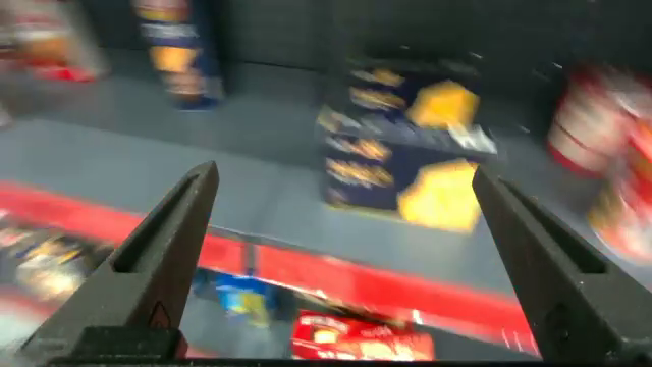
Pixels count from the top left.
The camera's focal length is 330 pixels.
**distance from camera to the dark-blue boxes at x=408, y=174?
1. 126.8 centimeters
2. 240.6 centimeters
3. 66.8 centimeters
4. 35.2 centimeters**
4.

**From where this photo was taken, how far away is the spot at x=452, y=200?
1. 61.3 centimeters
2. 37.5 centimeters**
2.

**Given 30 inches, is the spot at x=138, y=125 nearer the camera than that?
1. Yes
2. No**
1.

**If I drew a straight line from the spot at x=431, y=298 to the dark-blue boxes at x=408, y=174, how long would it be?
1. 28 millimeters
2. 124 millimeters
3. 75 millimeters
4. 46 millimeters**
2.

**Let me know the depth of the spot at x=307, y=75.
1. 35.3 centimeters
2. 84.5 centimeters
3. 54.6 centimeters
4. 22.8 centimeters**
3.

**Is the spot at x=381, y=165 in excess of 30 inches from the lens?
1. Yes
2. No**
2.

